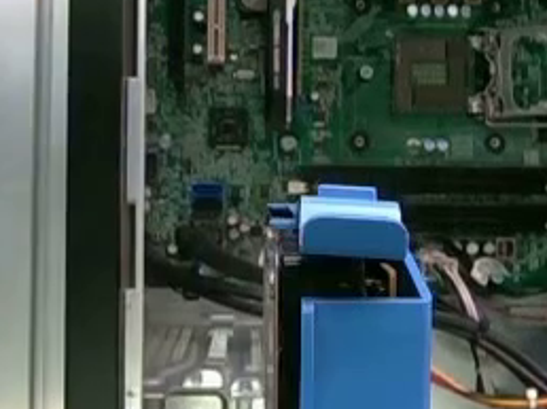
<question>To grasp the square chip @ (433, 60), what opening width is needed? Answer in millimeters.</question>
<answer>I'd put it at 40 mm.</answer>
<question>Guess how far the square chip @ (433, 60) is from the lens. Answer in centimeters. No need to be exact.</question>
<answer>46 cm, roughly.</answer>
